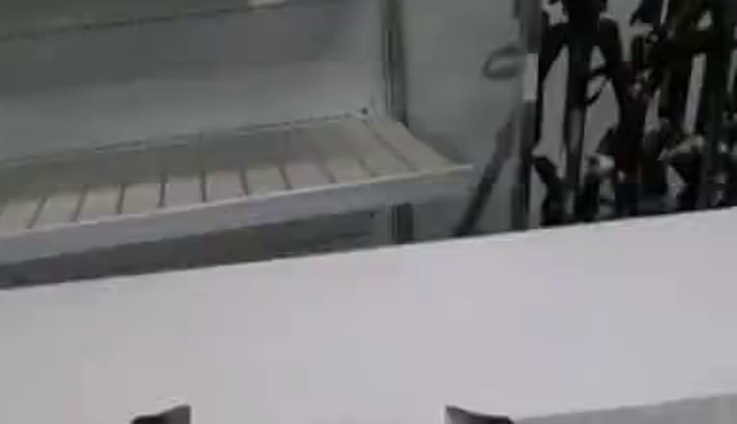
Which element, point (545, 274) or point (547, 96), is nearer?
point (545, 274)

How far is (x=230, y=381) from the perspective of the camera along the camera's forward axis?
344 millimetres

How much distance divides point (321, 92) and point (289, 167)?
27.3 cm

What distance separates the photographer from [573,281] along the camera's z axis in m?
0.446

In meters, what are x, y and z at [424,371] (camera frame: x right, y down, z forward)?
(0.030, 0.089, 0.350)

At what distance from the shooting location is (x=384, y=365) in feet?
1.169

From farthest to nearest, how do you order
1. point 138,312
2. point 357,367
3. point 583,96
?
point 583,96 → point 138,312 → point 357,367

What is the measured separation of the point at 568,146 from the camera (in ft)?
3.404

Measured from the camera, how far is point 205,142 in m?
1.106

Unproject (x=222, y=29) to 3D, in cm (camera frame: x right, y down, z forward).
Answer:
(-25.7, -31.6, 110.3)

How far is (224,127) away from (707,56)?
0.818 meters

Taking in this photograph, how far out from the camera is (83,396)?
0.330 meters

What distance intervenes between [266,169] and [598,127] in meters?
0.520

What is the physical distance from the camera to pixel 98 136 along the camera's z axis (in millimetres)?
1090

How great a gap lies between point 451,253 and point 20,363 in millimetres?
316

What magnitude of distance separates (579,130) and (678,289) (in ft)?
2.023

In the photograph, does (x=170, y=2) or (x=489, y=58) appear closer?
(x=489, y=58)

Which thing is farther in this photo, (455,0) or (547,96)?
(547,96)

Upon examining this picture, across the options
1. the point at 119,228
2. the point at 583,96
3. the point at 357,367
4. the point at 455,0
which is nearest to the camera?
the point at 357,367

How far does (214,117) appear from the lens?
1.141 meters

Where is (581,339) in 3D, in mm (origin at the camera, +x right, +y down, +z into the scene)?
(122, 74, 379)

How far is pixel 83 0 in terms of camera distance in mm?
1025

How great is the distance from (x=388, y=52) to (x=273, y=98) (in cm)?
22.1
